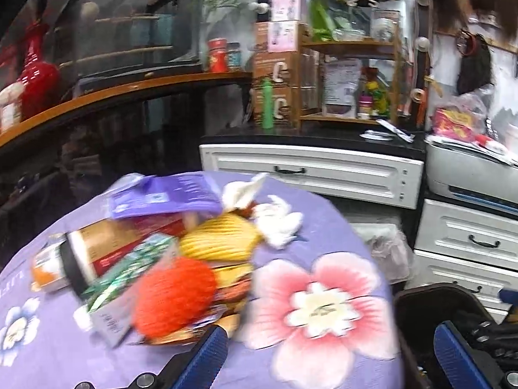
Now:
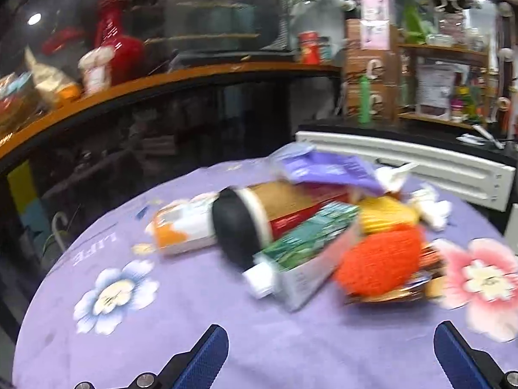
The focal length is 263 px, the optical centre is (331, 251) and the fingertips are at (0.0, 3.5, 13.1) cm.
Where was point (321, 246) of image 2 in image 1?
[124, 286]
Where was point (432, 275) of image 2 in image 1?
[225, 312]
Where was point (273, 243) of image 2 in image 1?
[92, 284]
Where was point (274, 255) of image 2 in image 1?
[87, 297]
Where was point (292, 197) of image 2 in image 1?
[117, 234]
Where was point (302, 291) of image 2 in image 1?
[113, 330]
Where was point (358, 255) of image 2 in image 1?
[146, 294]
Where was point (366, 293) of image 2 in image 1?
[151, 335]
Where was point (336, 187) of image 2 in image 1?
[163, 216]
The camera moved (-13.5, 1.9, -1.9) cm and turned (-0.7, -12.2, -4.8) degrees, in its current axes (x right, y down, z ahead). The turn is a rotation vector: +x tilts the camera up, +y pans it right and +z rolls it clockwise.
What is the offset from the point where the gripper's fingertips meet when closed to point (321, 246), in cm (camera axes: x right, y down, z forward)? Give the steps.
Same point in image 1: (124, 286)
Lens distortion: too large to triangulate
Estimated depth ~ 23.1 cm
Right of the camera = (x - centre x) * depth / focal length = (321 - 331) * 23.1 / 263 = -0.9 cm
Down from the camera = (y - centre y) * depth / focal length = (246 - 251) * 23.1 / 263 = -0.4 cm
Offset = (right, down, depth) - fingertips = (-0.9, -0.4, 23.1) - (0.0, 3.5, 13.1) = (-0.9, -3.9, 10.0) cm
Between the fingers? no
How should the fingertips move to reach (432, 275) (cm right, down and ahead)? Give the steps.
Same point in image 1: (225, 312)
Lens distortion: too large to triangulate
Estimated depth ~ 22.1 cm
Right of the camera ~ 9.0 cm
Down from the camera ~ 2.1 cm
Offset = (right, down, depth) - fingertips = (9.0, 2.1, 22.1) - (0.0, 3.5, 13.1) = (9.0, -1.4, 9.0) cm
Between the fingers? no
